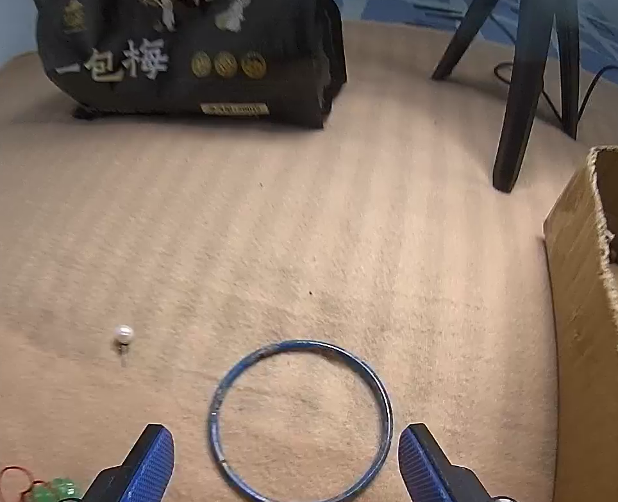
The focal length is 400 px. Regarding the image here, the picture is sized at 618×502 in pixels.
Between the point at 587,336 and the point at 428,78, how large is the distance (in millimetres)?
246

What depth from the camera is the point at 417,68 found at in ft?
0.99

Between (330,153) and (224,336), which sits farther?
(330,153)

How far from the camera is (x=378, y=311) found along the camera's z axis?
16.6 cm

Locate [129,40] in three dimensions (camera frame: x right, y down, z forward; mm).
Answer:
(-120, -154, 229)

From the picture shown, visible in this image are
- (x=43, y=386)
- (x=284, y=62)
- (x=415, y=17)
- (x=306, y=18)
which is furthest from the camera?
(x=415, y=17)

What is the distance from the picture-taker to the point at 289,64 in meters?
0.21

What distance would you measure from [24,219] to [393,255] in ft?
0.78

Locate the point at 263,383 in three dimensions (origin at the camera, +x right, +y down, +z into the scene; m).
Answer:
(-0.018, 0.052, 0.149)

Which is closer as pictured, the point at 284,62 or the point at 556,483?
the point at 556,483

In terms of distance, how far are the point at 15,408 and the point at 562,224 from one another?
279 mm

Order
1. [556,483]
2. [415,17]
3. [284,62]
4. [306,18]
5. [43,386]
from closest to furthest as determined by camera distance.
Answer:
[556,483]
[43,386]
[306,18]
[284,62]
[415,17]

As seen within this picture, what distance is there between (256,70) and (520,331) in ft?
0.66

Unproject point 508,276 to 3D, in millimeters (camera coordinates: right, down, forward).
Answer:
(97, 9, 176)

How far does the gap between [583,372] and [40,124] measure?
42.9 cm

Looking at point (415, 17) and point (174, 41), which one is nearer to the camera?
point (174, 41)

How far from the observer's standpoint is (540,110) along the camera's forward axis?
0.894 ft

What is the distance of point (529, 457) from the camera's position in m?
0.12

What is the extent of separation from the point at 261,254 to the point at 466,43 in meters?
0.23

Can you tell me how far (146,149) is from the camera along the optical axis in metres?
0.25

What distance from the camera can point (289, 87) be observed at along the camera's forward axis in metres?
0.22

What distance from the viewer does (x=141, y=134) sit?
10.22 inches

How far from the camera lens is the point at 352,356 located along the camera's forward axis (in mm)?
153
